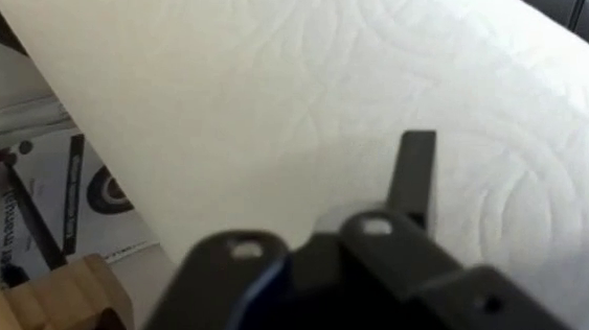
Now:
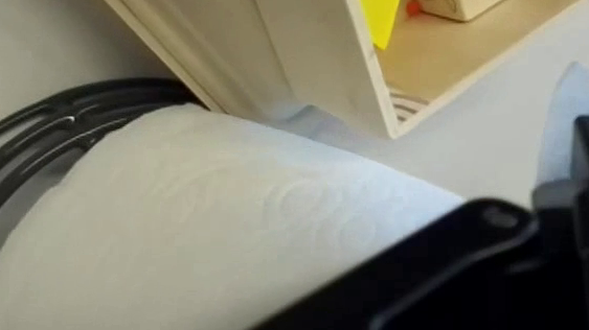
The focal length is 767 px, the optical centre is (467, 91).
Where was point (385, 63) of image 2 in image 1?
out of view
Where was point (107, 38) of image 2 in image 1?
out of view
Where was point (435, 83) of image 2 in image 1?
out of view
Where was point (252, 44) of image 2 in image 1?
out of view
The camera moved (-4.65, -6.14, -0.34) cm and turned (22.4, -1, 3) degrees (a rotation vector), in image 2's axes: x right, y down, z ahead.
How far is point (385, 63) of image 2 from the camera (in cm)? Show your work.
Match in image 1: out of view, so can't triangulate
Depth ≈ 28.3 cm
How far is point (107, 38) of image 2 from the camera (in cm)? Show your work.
Match in image 1: out of view, so can't triangulate
Depth ≈ 30.8 cm
